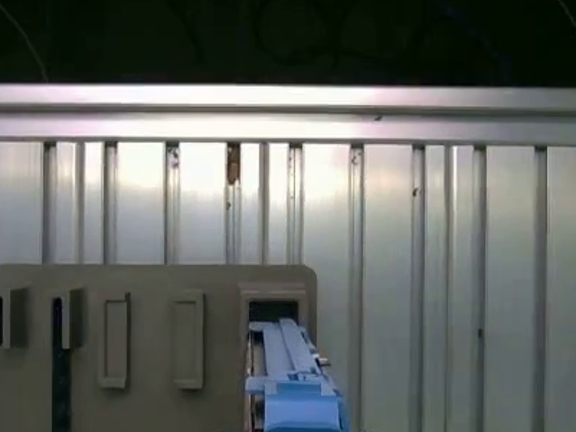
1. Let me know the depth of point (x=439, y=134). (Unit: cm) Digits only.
37.9
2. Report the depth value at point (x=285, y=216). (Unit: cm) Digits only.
37.3
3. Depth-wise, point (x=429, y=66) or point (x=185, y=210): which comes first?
point (x=185, y=210)
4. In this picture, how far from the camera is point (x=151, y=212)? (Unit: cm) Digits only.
36.8
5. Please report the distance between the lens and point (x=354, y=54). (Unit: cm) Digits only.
121.8
